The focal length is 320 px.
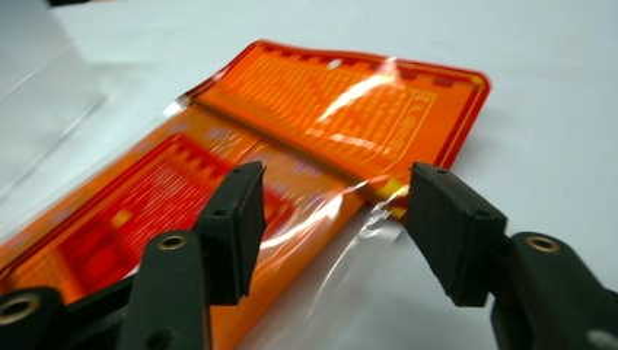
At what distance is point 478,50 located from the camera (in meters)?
0.22

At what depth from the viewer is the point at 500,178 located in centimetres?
15.1

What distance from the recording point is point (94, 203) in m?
0.17

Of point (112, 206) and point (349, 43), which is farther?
point (349, 43)

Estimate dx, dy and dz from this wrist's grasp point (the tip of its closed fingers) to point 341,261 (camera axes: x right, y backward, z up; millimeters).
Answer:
(6, -29, -32)

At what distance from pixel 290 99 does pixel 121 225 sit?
0.12 m

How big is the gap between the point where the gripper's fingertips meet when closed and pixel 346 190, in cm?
3.4

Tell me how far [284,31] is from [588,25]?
22.8 cm

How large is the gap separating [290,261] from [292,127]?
77 mm

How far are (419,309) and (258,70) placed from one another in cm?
18.4

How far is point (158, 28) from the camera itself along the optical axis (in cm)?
37.5

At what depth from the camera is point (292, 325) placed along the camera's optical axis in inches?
5.08

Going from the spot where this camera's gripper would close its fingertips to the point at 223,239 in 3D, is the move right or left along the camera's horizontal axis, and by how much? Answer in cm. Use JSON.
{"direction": "left", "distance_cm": 2.8}

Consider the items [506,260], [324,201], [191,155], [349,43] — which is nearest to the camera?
[506,260]

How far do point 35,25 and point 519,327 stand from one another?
0.34m

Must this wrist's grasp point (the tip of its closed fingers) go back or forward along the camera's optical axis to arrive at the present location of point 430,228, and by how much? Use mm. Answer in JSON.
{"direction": "back", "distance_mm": 25}

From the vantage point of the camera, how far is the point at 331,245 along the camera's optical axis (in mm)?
147

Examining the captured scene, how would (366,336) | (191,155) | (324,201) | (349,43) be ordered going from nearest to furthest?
(366,336) < (324,201) < (191,155) < (349,43)

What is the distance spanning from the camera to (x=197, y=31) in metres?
0.34

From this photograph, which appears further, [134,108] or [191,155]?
[134,108]

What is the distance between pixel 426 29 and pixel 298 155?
0.17 metres

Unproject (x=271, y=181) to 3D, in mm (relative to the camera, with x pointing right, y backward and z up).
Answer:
(-18, -157, -3)

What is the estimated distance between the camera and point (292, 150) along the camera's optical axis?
6.52 inches

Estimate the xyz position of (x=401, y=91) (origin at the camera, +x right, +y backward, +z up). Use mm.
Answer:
(51, -174, 46)

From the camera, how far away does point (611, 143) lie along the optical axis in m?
0.15

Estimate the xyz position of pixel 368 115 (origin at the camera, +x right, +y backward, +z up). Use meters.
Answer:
(0.032, -0.170, 0.032)
